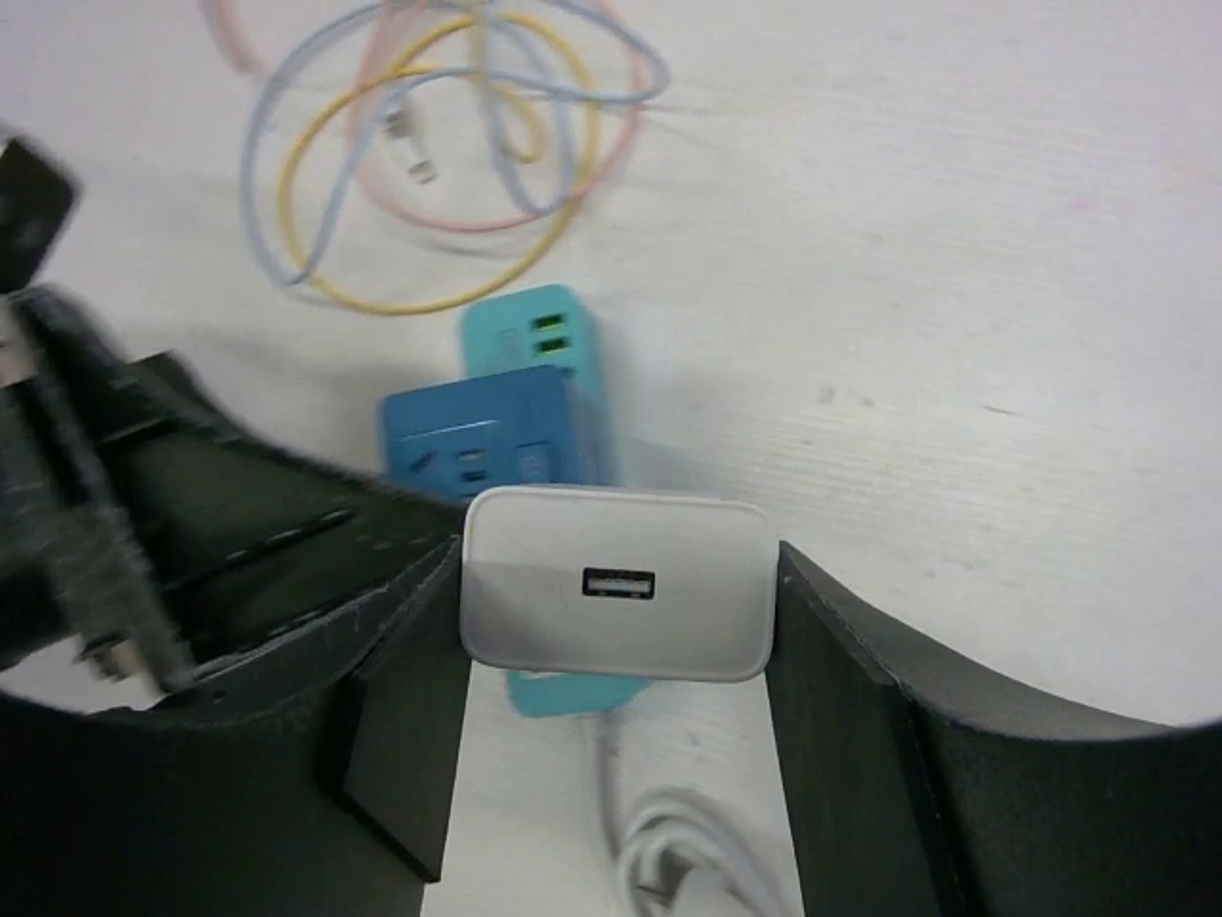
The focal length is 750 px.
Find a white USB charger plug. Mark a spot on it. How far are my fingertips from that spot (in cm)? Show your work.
Where the fingertips would meet: pixel (619, 561), depth ≈ 14.9 cm
White USB charger plug: pixel (596, 581), depth ≈ 12.3 cm
Ahead = object depth - fingertip depth = 12.3 - 14.9 = -2.6 cm
Right of the fingertips ≈ -0.3 cm
Down from the fingertips ≈ 0.0 cm
Total distance = √(ahead² + right² + down²) = √((-2.6)² + (-0.3)² + 0.0²) = 2.6 cm
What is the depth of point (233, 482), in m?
0.190
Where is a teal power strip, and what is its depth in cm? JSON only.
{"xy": [541, 325], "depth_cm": 28.5}
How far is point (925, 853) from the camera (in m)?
0.066
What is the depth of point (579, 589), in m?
0.123
